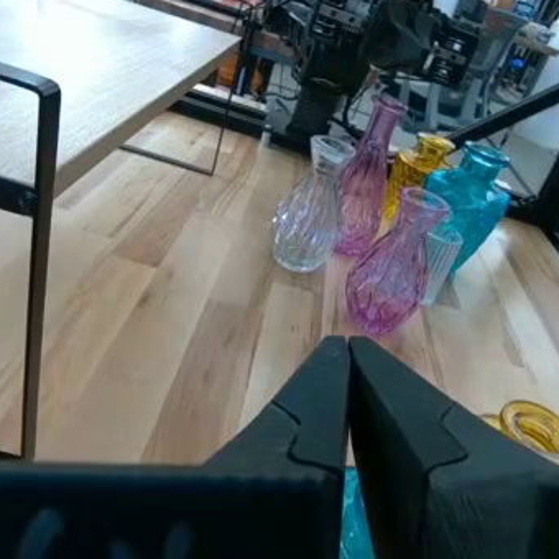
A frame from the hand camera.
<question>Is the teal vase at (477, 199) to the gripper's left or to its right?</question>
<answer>Should be right.</answer>
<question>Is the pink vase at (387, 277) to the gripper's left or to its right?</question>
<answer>Should be right.</answer>
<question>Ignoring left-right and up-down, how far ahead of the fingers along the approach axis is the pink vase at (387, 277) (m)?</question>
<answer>0.276 m in the pointing direction.</answer>
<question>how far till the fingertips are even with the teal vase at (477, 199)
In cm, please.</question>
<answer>About 39.9 cm.</answer>
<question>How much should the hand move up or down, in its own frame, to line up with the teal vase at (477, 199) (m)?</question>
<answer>In the gripper's own frame, the vertical correction needed to align with the teal vase at (477, 199) is 0.056 m down.</answer>
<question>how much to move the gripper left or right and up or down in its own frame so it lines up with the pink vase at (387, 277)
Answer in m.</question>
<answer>The gripper should go 0.051 m right and 0.087 m down.</answer>
